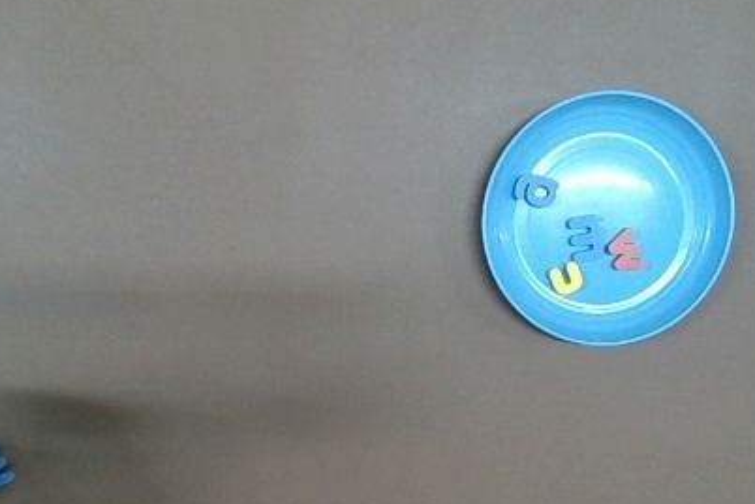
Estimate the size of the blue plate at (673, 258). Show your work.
Real size ≈ 19.8 cm
Opposite edges: (503, 296), (712, 140)
Size in the image = sqrt((712 - 503)^2 + (296 - 140)^2) = 261 px
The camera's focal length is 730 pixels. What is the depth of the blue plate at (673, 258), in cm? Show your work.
Distance from the camera = focal length * real size / size in the image = 730 * 19.8 / 261 = 55.4 cm
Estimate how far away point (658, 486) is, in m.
0.626
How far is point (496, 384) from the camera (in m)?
0.614
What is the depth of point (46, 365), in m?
0.622
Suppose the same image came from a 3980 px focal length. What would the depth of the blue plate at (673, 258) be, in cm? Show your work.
Distance from the camera = focal length * real size / size in the image = 3980 * 19.8 / 261 = 301.9 cm
